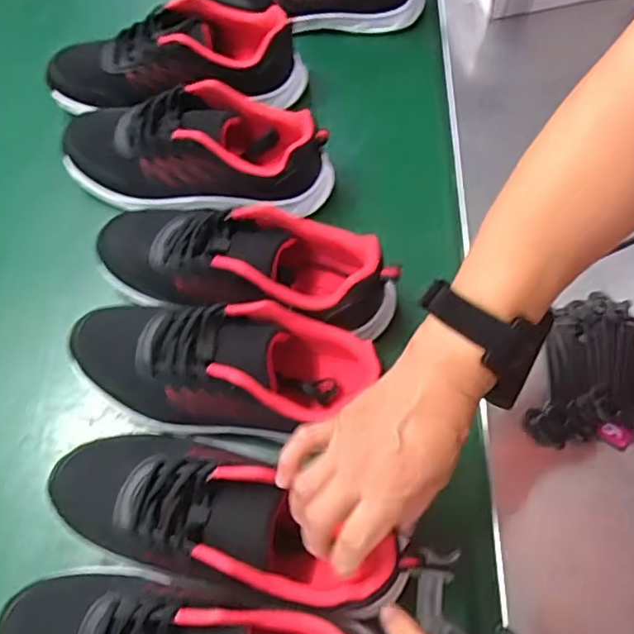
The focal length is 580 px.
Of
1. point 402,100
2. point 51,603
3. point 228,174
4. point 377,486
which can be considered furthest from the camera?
point 402,100

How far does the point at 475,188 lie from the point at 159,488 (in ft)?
1.28

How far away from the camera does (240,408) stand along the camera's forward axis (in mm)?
427

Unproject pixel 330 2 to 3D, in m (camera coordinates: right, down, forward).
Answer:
(0.015, -0.358, 0.661)

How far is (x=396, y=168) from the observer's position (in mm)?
621

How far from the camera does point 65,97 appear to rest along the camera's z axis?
62.2 cm

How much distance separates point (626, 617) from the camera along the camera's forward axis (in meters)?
0.40

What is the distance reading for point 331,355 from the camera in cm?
47.8

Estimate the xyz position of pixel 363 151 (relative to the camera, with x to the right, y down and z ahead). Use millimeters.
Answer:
(50, -179, 626)

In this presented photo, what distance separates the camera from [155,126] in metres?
0.54

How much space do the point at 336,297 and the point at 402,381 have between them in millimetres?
123

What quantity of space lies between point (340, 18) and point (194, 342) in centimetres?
45.5

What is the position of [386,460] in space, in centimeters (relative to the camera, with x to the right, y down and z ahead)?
(4.0, 8.3, 33.1)

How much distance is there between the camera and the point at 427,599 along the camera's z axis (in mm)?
362

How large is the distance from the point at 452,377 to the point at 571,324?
7.58 inches

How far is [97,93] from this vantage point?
0.61m

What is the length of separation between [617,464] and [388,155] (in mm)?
380

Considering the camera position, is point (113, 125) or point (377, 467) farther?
point (113, 125)

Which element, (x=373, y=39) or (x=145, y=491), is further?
(x=373, y=39)

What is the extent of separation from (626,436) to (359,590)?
0.766 ft

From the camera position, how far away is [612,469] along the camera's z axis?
438 mm

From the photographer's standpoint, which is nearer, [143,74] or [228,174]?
[228,174]

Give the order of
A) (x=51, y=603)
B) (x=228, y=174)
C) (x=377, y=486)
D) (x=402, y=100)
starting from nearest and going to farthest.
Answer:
1. (x=377, y=486)
2. (x=51, y=603)
3. (x=228, y=174)
4. (x=402, y=100)
